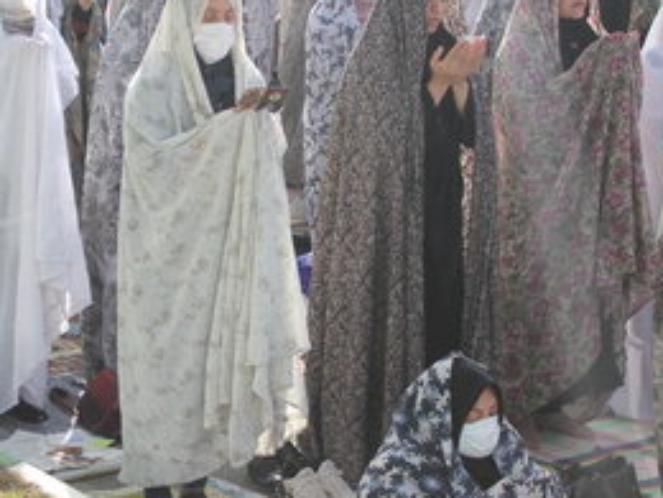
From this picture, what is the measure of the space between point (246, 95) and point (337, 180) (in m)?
0.82

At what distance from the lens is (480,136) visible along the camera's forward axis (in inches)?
263

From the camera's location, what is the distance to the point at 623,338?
6838 millimetres

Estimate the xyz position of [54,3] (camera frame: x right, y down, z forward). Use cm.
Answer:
(-134, -119, 913)

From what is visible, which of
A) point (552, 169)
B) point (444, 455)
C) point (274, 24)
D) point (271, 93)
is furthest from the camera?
point (274, 24)

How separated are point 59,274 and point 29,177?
37cm

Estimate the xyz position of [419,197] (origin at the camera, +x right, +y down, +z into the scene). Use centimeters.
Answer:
(29, -17, 641)

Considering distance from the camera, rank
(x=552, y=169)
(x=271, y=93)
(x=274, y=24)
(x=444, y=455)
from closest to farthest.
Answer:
(x=444, y=455)
(x=271, y=93)
(x=552, y=169)
(x=274, y=24)

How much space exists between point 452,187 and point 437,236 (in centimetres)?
17

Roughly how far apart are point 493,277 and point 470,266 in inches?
3.6

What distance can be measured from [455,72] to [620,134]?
69 cm

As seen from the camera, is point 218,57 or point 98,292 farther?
point 98,292

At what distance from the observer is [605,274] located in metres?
6.77

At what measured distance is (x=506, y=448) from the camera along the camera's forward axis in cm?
476

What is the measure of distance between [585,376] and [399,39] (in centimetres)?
141

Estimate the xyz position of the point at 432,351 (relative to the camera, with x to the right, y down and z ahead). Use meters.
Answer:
(0.35, 0.35, 6.62)

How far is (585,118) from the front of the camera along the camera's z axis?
22.0ft

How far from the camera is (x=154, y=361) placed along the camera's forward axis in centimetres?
578

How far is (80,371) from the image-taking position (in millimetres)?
7572

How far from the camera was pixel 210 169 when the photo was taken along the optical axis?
5.73 meters

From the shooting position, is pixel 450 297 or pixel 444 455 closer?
pixel 444 455

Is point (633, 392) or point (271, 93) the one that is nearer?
point (271, 93)

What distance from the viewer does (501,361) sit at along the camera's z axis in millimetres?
6904
